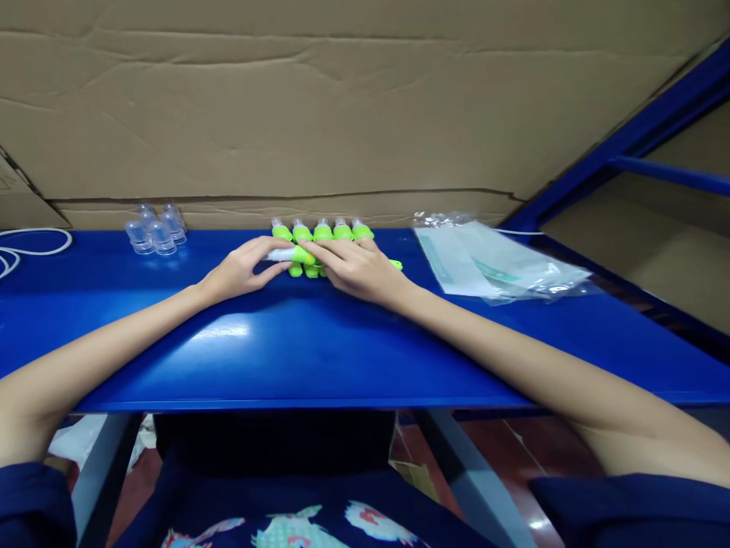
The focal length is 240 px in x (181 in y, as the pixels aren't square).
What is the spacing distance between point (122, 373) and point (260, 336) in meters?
0.159

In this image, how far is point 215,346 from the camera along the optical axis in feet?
0.788

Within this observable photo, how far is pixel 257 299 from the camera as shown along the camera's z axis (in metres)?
0.319

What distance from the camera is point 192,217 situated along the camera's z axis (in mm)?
380

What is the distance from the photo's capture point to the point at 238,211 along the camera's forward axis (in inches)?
16.18

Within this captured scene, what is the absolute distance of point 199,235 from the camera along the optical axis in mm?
398

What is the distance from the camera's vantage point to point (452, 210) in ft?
1.927

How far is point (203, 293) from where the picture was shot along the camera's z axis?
0.806 ft

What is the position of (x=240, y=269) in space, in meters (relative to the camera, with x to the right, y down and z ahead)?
(-0.137, -0.007, 0.256)

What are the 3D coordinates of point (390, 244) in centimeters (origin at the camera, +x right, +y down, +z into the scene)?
(4.9, -8.6, 61.6)

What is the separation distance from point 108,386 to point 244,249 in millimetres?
242

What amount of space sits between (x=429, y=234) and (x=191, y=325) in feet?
1.567

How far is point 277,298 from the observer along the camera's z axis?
0.332 metres

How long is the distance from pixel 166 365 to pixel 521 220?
0.724 metres

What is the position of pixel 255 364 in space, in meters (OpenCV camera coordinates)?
(-0.112, 0.135, 0.247)

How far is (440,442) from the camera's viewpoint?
0.449m
